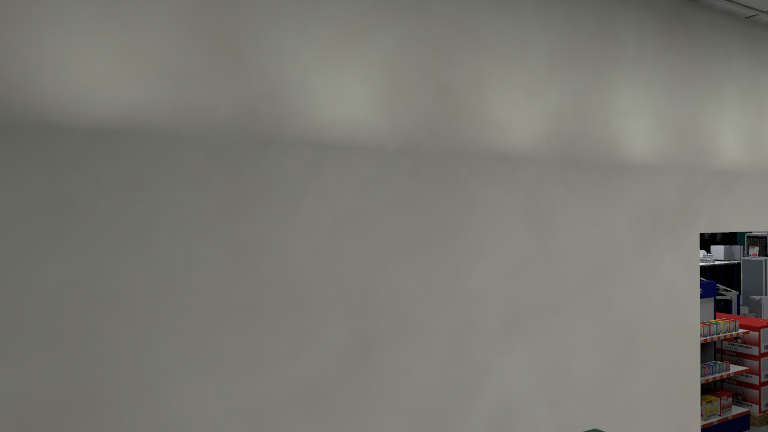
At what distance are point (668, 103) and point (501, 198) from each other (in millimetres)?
805

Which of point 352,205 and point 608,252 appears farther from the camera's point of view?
point 608,252

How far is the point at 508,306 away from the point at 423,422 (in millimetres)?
384

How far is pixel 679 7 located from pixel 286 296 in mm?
1663

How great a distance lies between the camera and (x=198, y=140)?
3.833 feet

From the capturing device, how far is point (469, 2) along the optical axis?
152.1 centimetres

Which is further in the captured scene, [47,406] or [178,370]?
[178,370]

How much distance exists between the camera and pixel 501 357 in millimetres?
1572

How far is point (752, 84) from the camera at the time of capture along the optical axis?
2.215 m

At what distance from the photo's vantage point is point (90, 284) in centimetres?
106.9

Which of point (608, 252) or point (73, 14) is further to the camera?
point (608, 252)

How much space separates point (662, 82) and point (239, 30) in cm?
141.9

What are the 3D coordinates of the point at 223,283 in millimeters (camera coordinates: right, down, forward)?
(-327, 138, 1192)

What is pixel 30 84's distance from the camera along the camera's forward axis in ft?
3.354

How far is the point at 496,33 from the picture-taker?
5.142 feet

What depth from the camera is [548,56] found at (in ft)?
5.466

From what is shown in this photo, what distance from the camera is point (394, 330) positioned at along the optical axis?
140.0cm

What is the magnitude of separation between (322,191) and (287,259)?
0.170 meters

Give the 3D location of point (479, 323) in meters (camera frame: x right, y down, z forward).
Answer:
(0.250, 0.282, 1.533)

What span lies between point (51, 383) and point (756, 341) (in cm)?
674.3

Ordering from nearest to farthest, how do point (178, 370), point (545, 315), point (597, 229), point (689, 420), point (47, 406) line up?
point (47, 406)
point (178, 370)
point (545, 315)
point (597, 229)
point (689, 420)

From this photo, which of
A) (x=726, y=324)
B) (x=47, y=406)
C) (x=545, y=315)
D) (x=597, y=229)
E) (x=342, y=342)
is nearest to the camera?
(x=47, y=406)

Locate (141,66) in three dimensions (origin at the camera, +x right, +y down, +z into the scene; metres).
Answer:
(-0.462, -0.285, 1.115)
